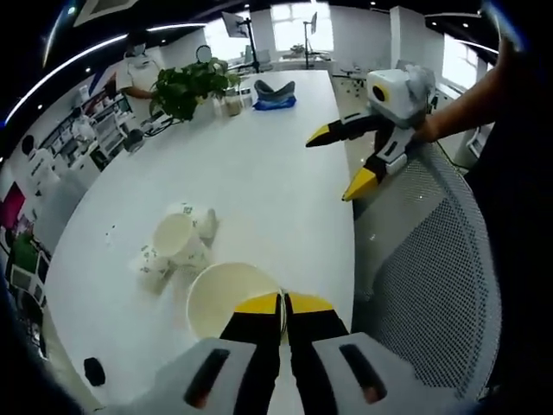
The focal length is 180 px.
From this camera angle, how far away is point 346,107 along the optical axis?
101.45 inches

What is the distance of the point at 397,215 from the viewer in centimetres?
24.8

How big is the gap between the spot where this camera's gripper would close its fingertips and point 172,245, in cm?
17.3

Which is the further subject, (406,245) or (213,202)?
(213,202)

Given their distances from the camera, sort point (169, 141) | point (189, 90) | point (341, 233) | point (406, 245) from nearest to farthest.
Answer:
point (406, 245), point (341, 233), point (189, 90), point (169, 141)

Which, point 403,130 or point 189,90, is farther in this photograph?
point 189,90

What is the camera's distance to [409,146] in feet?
0.595

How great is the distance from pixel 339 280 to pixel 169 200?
1.365 ft

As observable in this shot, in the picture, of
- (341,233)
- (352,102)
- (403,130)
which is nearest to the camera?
(403,130)

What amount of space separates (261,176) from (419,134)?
328 millimetres

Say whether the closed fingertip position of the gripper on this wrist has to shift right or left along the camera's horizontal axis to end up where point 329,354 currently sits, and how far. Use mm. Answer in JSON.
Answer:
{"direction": "right", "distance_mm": 20}

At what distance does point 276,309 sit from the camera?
8.8 cm

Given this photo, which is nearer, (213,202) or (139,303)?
(139,303)

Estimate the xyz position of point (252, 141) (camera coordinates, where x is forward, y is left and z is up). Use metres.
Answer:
(0.524, 0.084, 0.196)

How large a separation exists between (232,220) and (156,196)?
265 mm

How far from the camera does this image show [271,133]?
54.3 centimetres

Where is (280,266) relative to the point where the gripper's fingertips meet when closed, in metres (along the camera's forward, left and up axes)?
(0.147, -0.002, -0.042)

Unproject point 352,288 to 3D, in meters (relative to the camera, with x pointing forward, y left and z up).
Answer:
(0.234, -0.104, -0.119)

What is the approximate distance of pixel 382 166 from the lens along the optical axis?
0.189m

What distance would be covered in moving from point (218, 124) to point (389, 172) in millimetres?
667

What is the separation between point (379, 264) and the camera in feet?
0.829

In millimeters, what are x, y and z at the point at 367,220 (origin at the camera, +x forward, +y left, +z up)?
(314, -162, -25)

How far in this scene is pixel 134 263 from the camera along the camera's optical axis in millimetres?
215

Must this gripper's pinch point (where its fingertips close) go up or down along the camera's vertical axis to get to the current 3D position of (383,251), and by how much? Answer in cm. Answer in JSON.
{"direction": "down", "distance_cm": 2.2}

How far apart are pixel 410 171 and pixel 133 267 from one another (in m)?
0.463

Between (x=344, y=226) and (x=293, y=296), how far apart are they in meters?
0.228

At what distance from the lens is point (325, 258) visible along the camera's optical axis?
0.271m
